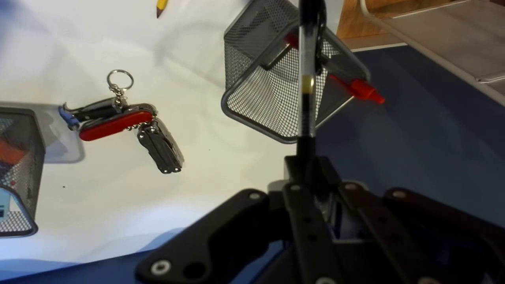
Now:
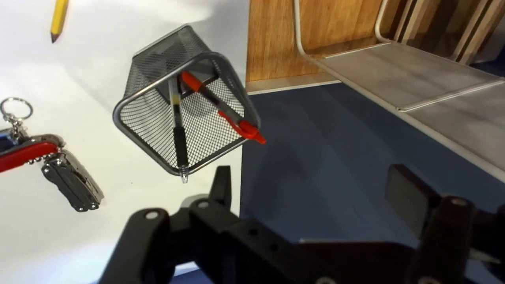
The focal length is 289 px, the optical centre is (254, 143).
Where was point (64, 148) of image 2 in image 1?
[156, 116]
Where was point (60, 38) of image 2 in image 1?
[164, 13]
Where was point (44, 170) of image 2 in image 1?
[139, 136]
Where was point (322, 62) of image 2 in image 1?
[387, 23]
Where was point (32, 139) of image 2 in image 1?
[131, 108]
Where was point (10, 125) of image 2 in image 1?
[114, 95]
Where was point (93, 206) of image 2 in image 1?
[176, 169]
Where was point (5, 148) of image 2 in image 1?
[109, 115]
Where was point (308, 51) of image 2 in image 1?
[372, 10]
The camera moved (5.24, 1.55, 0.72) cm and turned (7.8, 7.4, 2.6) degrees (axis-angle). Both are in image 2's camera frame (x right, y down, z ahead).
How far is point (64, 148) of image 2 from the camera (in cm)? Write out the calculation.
Same point in image 1: (156, 116)
Lens distortion: small
Without the rotation = (156, 116) rotated by (-7.8, -7.4, -2.6) degrees = (112, 161)
Parallax in x = 112 - 64 = 48 px
Pixels from centre = 112 - 254 = -142 px
Depth = (focal length * move right - pixels from centre * move ahead) / parallax = (289 * 5.24 - (-142) * 0.72) / 48 = (1514.36 - (-102.24)) / 48 = 1616.6 / 48 = 33.7 cm
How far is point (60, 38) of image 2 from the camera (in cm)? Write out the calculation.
Same point in image 1: (164, 13)
Lens distortion: small
Without the rotation = (164, 13) rotated by (-7.8, -7.4, -2.6) degrees = (122, 58)
Parallax in x = 122 - 60 = 62 px
Pixels from centre = 122 - 254 = -132 px
Depth = (focal length * move right - pixels from centre * move ahead) / parallax = (289 * 5.24 - (-132) * 0.72) / 62 = (1514.36 - (-95.04)) / 62 = 1609.4 / 62 = 26.0 cm
